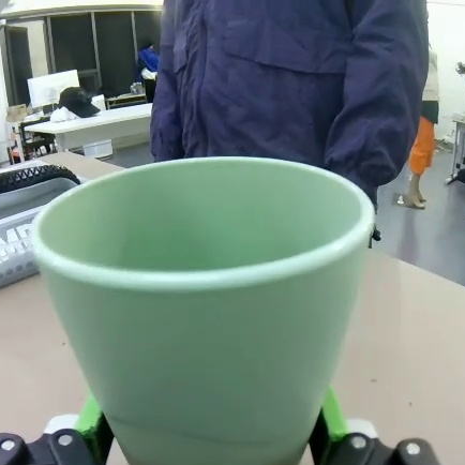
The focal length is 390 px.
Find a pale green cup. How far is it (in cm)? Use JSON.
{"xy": [244, 236], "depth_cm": 13.6}
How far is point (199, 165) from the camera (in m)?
0.130
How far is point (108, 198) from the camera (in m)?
0.112
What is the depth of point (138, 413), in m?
0.084
